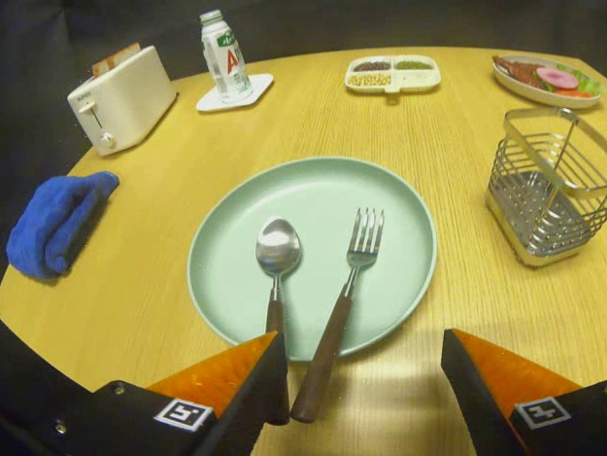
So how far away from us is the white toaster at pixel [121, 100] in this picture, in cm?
44.2
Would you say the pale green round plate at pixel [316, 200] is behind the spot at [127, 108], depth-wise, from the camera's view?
no
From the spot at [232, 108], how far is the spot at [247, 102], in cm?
3.0
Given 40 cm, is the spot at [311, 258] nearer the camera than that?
yes
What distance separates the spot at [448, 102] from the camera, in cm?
37.7
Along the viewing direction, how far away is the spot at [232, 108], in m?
0.499
